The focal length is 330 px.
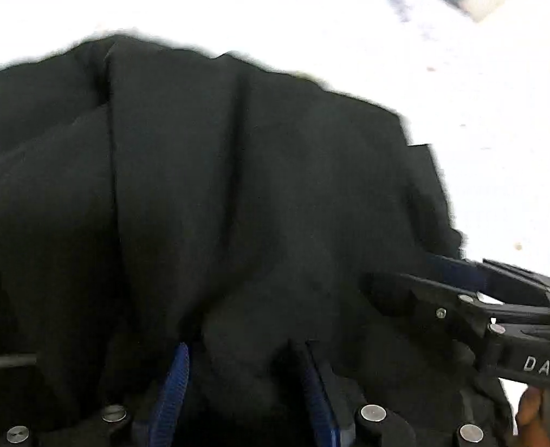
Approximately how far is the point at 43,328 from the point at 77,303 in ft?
0.061

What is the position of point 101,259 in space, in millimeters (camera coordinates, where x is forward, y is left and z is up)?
(111, 65, -12)

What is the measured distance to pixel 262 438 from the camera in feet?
0.318

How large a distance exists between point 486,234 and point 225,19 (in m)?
0.484

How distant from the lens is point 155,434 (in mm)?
63

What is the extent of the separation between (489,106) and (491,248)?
33.6 centimetres

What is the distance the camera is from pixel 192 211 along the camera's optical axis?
12.1 centimetres

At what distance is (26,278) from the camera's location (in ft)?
0.328

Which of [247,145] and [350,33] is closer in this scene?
[247,145]

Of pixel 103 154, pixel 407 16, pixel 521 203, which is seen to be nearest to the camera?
pixel 103 154

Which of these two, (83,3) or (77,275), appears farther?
(83,3)

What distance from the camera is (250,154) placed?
139 millimetres

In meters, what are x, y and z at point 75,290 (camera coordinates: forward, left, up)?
(0.105, 0.074, -0.024)

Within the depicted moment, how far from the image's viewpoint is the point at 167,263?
0.365ft

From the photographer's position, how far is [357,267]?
14.9cm

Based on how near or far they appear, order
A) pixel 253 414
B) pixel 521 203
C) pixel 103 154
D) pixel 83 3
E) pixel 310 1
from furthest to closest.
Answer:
1. pixel 521 203
2. pixel 310 1
3. pixel 83 3
4. pixel 103 154
5. pixel 253 414

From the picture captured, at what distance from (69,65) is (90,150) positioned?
0.095 meters

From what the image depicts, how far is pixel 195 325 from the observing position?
0.371 feet

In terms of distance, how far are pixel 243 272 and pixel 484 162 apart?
62.7 centimetres

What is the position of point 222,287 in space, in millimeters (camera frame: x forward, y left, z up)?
(120, 19, -24)

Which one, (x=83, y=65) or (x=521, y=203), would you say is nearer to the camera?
(x=83, y=65)

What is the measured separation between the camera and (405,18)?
644 millimetres

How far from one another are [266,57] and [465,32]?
0.665m
